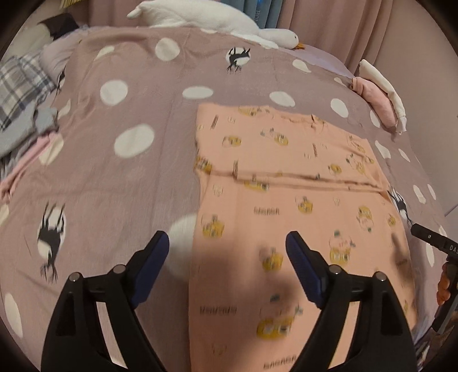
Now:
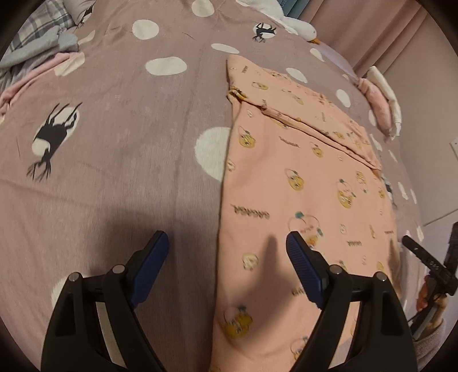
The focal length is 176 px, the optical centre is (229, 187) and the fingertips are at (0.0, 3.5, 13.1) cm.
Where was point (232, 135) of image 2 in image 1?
[197, 228]
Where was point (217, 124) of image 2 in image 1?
[182, 214]
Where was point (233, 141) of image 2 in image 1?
[197, 236]
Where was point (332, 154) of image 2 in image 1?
[326, 200]
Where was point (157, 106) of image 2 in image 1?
[126, 202]
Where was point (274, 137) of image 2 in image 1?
[248, 211]
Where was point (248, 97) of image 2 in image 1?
[216, 167]
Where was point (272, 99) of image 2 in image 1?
[247, 156]
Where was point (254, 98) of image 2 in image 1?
[223, 164]
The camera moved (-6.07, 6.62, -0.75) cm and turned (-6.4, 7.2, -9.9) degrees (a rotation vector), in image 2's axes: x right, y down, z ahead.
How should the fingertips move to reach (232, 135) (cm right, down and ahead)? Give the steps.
Same point in image 1: (197, 228)
Lens distortion: small
Corrected for the turn = (197, 228) rotated by (6.4, -7.2, 9.9) degrees = (169, 201)
Disparity in y = 201 - 135 = 66 px
Pixels from centre = 201 - 187 = 14 px
Depth = (focal length * move down - pixels from centre * move ahead) / disparity = (176 * 6.62 - 14 * (-0.75)) / 66 = (1165.12 - (-10.5)) / 66 = 1175.62 / 66 = 17.8 cm
Right of the camera = (x - centre x) * depth / focal length = (232 - 229) * 17.8 / 176 = 0.3 cm
Down from the camera = (y - centre y) * depth / focal length = (135 - 187) * 17.8 / 176 = -5.3 cm
Offset = (right, down, depth) - fingertips = (0.3, -5.3, 17.8) - (0.0, 3.5, 13.1) = (0.3, -8.8, 4.7) cm
Between the fingers? no
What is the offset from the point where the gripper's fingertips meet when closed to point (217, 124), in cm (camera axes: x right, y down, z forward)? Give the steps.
Same point in image 1: (182, 214)
Lens distortion: small
Corrected for the turn = (182, 214) rotated by (6.4, -7.2, 9.9) degrees = (156, 184)
Disparity in x = 156 - 217 = -61 px
Pixels from centre = 156 - 229 = -73 px
Depth = (focal length * move right - pixels from centre * move ahead) / disparity = (176 * (-6.07) - (-73) * (-0.75)) / (-61) = (-1068.32 - 54.75) / (-61) = -1123.07 / (-61) = 18.4 cm
Right of the camera ≈ -1.4 cm
Down from the camera ≈ -6.8 cm
Offset = (right, down, depth) - fingertips = (-1.4, -6.8, 18.4) - (0.0, 3.5, 13.1) = (-1.4, -10.3, 5.3) cm
Between the fingers? no
